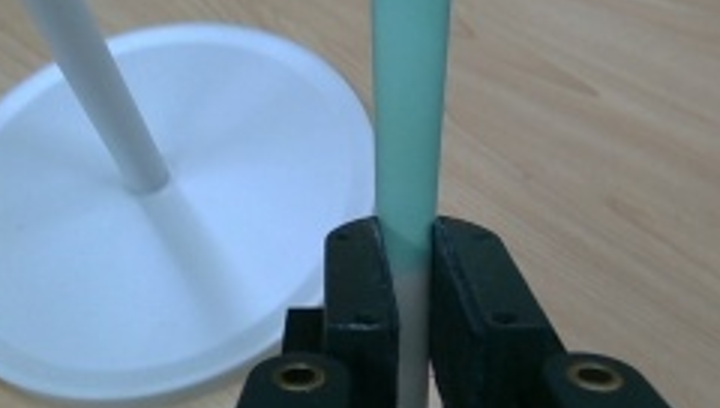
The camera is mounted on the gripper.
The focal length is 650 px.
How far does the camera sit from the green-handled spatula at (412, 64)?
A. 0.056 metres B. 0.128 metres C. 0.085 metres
C
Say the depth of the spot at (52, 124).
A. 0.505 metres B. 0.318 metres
B
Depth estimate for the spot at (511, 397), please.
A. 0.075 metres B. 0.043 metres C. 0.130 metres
A
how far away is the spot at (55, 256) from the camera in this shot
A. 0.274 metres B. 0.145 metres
A
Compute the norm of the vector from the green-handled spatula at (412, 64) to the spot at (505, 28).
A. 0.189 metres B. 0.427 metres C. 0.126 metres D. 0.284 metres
D
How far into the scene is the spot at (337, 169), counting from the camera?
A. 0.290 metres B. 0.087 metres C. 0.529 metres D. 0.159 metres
A
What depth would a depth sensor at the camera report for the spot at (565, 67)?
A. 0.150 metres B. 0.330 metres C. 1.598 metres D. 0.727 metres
B
